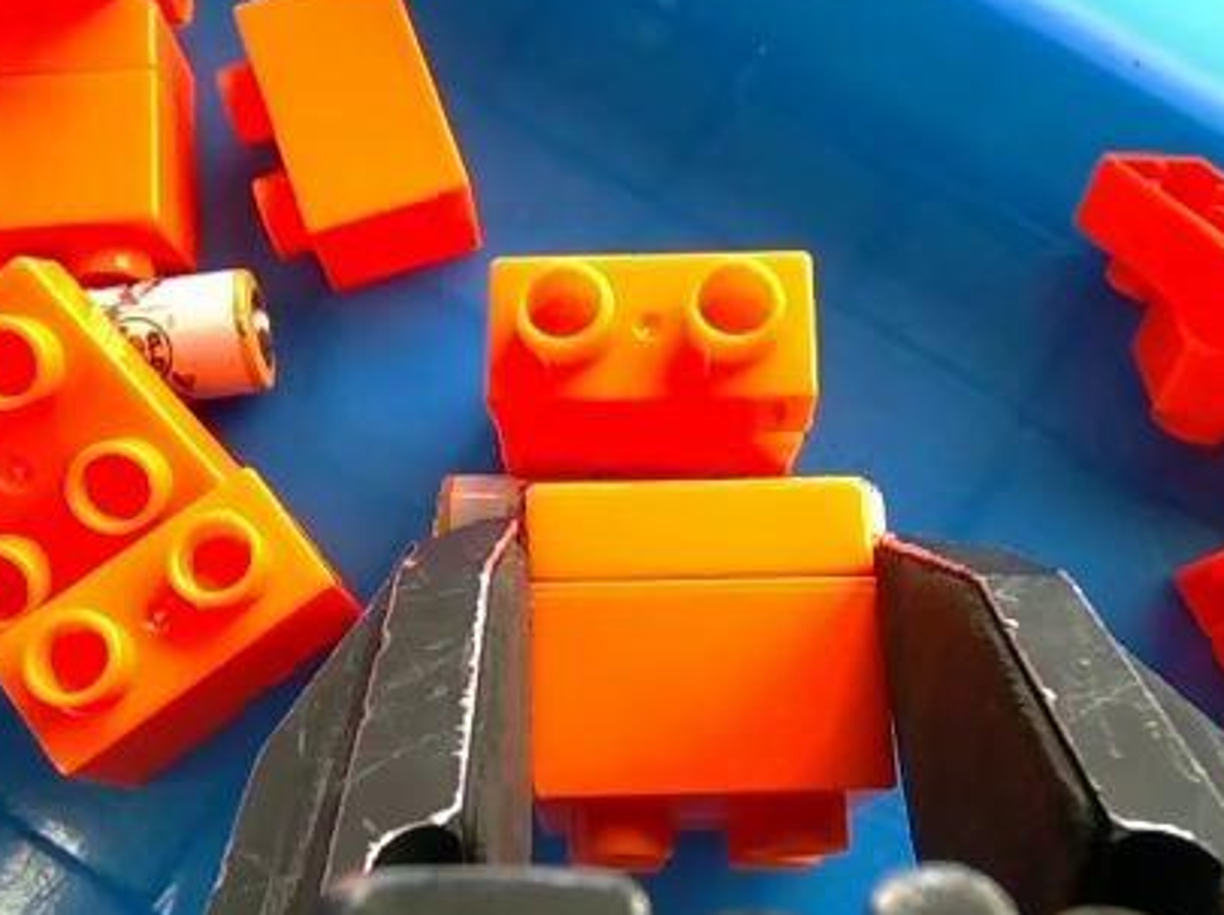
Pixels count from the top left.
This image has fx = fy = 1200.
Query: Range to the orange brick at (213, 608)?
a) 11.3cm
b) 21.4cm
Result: a
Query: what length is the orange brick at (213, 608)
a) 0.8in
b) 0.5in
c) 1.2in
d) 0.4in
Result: c
